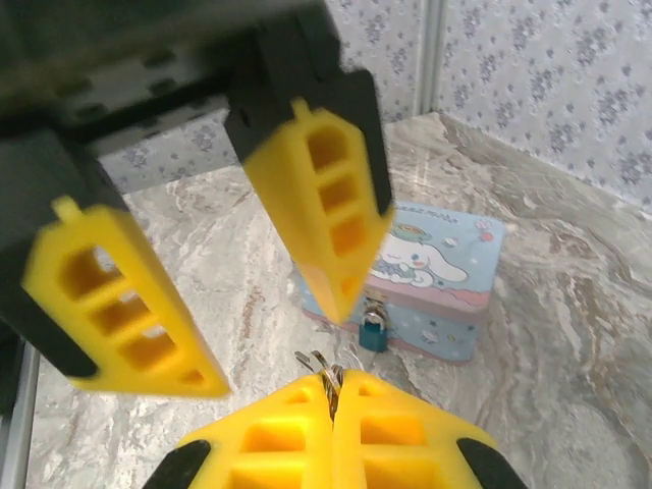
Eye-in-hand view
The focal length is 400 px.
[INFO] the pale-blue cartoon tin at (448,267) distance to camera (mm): 339
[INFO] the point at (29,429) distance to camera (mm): 331
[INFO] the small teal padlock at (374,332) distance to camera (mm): 353
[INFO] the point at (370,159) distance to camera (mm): 102
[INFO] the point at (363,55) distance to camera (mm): 750
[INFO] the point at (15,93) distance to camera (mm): 65
